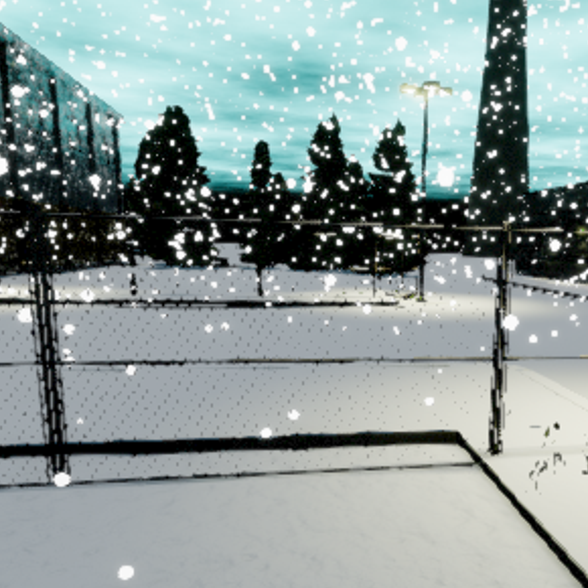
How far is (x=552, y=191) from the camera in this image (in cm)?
5501

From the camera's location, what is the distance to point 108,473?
8.26 metres

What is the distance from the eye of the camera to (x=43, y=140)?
5855cm

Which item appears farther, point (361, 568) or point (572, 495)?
point (572, 495)

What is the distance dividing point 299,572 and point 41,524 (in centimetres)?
285

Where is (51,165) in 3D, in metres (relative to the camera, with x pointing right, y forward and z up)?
(-18.82, 60.07, 9.83)

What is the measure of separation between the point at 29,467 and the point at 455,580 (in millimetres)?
5727

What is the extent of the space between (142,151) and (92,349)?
69.5m

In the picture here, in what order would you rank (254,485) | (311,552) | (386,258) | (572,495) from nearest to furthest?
(311,552) < (572,495) < (254,485) < (386,258)

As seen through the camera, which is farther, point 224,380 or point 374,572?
point 224,380

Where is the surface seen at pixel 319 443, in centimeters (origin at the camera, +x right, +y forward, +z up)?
(39, 912, -214)

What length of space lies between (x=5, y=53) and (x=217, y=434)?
48.2m

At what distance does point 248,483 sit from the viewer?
303 inches

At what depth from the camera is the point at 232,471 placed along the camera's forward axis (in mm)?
8147

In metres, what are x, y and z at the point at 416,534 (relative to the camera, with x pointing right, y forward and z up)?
(1.20, 6.06, -2.38)

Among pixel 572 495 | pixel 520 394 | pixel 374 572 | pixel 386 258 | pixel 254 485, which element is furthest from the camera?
pixel 386 258

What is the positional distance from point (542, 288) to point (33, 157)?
3949 cm

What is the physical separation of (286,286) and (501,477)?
34.0m

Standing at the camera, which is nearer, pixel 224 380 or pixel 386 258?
pixel 224 380

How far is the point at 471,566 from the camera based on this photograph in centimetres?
533

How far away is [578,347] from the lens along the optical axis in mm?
18133

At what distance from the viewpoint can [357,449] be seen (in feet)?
29.4

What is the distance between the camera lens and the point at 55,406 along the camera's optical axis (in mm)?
7792
